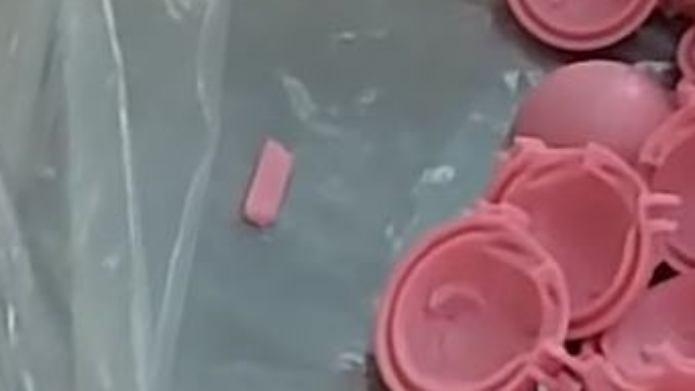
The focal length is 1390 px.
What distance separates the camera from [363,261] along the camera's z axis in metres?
0.225

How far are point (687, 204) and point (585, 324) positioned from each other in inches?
1.24

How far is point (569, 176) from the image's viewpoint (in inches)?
8.47

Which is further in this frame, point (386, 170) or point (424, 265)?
point (386, 170)

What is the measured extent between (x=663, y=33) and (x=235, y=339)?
0.334 ft

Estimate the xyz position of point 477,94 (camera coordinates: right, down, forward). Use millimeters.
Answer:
(23, -18, 247)

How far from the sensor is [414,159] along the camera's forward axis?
23.8 cm

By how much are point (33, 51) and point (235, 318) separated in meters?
0.053

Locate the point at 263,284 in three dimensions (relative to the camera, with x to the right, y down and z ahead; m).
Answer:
(-0.013, 0.014, 0.221)

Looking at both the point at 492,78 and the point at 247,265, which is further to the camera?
the point at 492,78

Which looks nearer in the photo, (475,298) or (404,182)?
(475,298)

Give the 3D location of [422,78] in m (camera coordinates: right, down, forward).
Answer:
(0.014, -0.021, 0.249)

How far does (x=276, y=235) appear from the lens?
0.227 meters

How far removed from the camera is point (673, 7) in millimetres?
253

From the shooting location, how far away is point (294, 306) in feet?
0.718

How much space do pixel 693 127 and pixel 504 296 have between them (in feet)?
0.138

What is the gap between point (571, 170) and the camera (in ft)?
0.704

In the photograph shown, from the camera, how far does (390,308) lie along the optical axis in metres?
0.209

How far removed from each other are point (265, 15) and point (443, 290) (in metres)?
0.070

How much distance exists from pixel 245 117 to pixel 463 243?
51mm

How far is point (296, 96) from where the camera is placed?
24.3 centimetres
